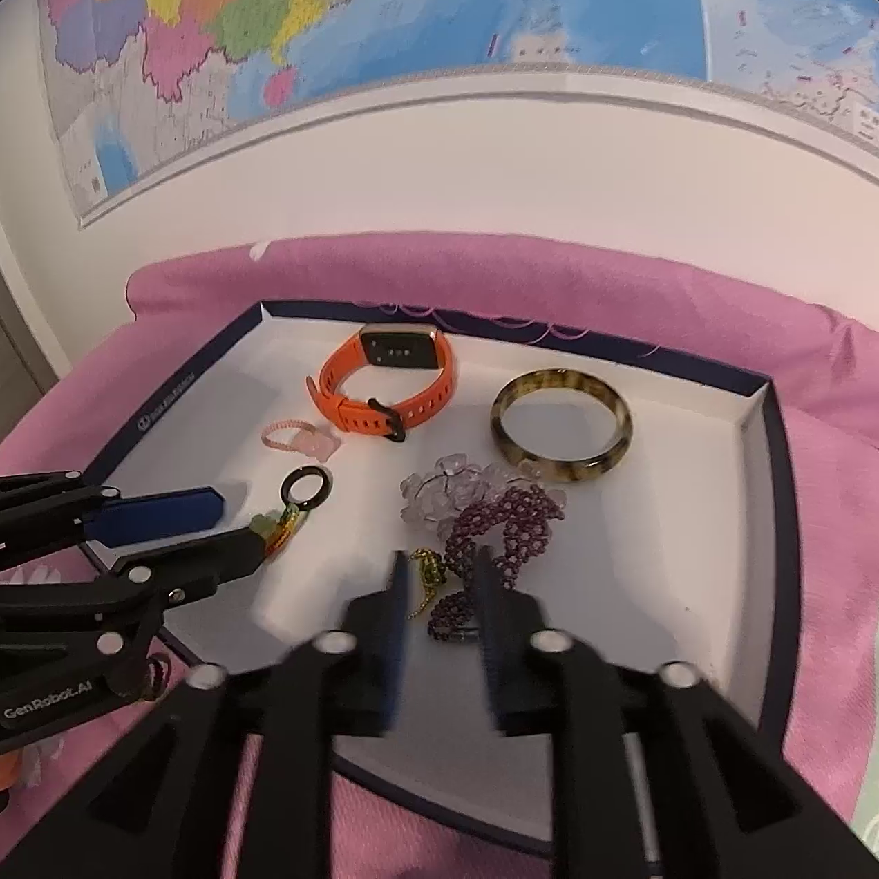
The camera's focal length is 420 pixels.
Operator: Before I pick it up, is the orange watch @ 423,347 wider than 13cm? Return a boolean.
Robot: false
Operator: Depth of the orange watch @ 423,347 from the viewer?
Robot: 205mm
